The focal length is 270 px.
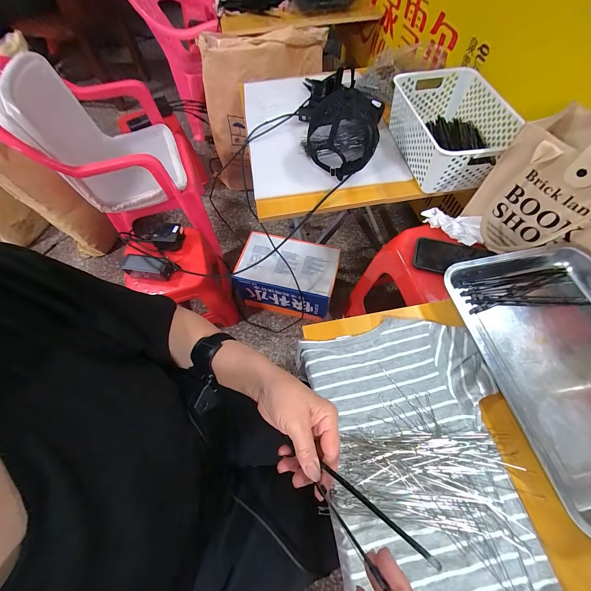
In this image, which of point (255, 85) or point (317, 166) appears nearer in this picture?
point (317, 166)

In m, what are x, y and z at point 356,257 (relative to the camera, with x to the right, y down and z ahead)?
(0.258, -0.161, 1.124)

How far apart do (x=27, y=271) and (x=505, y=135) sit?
2.719ft

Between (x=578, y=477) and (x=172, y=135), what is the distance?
1318 mm

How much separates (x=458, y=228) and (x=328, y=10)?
3.230 ft

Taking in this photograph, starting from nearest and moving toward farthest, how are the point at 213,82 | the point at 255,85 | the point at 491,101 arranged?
1. the point at 491,101
2. the point at 255,85
3. the point at 213,82

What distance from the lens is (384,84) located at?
0.746 metres

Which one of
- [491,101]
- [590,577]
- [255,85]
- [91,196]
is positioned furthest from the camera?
[255,85]

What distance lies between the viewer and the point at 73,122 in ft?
2.844

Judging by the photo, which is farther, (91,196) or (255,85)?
(255,85)

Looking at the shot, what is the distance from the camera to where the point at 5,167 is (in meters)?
0.831

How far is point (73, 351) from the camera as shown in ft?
0.694

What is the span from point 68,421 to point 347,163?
0.618m

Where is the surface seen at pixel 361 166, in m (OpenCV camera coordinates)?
(0.154, -0.300, 0.620)

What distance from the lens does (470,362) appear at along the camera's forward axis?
1.261 ft

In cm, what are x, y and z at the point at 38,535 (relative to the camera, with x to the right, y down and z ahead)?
(-15.6, 14.6, 16.1)

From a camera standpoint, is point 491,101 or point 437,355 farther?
point 491,101

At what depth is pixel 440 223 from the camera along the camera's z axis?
1.935 feet

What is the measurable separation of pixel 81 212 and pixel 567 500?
1346 millimetres

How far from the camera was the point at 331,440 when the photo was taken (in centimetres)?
28.5

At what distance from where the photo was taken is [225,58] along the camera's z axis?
2.776ft

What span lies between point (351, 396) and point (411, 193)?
481mm

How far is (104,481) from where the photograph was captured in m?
0.205
